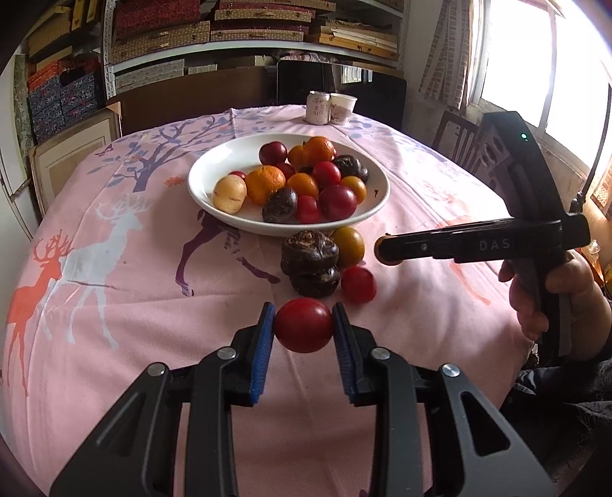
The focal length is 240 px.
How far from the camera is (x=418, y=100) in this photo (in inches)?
50.81

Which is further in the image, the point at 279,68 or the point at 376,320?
the point at 279,68

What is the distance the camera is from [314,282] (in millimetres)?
180

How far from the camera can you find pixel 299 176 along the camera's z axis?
25.1cm

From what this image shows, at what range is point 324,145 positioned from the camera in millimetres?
278

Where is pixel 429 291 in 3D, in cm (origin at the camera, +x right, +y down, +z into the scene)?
(12.1, 3.8, 19.8)

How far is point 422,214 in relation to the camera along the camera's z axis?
294mm

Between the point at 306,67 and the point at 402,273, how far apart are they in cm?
130.8

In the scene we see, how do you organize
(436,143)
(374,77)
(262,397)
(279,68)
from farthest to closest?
(374,77) > (279,68) > (436,143) > (262,397)

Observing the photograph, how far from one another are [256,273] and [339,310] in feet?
0.364

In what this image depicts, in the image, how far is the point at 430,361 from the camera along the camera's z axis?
148mm

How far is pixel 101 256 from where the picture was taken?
0.194 metres

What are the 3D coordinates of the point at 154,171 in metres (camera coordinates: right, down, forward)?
(-0.258, -0.140, 0.333)

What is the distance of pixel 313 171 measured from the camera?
25.8cm

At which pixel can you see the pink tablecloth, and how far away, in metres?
[114,306], 0.158 metres

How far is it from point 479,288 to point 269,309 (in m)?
0.225

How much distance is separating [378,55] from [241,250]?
5.626 ft

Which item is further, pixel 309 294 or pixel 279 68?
pixel 279 68
